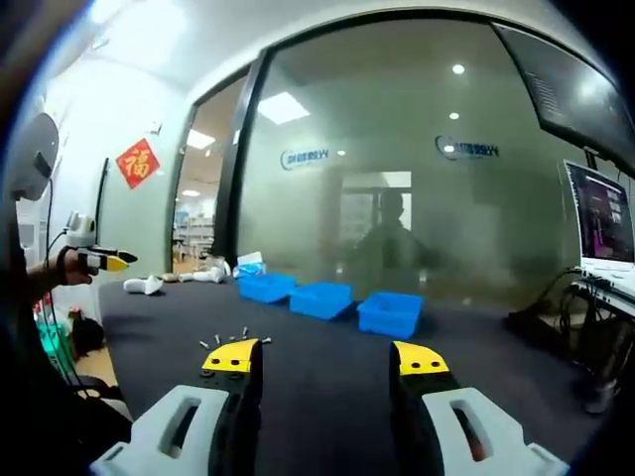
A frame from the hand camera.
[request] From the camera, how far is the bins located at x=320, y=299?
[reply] 46.2 cm
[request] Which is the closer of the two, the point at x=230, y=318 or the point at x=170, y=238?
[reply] the point at x=230, y=318
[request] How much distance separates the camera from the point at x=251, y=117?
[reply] 100.8 cm
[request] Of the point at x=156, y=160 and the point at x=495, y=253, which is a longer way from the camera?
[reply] the point at x=156, y=160
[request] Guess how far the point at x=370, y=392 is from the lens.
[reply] 20.6 cm
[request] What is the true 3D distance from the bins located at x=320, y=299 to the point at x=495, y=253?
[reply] 55.8 cm
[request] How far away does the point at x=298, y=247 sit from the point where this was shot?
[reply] 85.4 cm
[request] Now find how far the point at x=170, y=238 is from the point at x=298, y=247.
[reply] 141.6 cm
